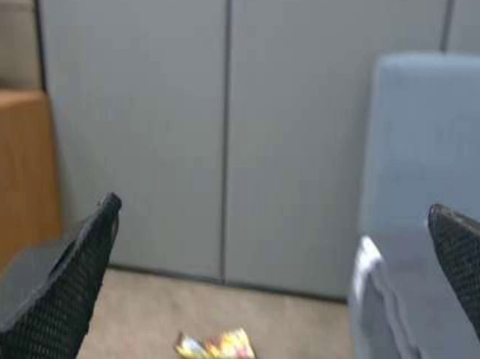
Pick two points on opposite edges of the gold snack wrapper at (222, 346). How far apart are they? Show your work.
Physical size ≈ 18.7 cm
Opposite edges: (175, 348), (250, 345)
Apparent size = √((250 − 175)² + (348 − 345)²) = 75 px
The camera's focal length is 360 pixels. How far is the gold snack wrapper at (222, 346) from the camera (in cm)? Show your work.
Distance = focal length × physical size ÷ apparent size = 360 × 18.7 ÷ 75 = 89.8 cm
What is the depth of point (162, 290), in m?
1.15
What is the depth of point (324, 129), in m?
1.02
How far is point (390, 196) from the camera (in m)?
0.85
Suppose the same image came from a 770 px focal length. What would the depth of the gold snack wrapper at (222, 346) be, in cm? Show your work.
Distance = focal length × physical size ÷ apparent size = 770 × 18.7 ÷ 75 = 192.0 cm
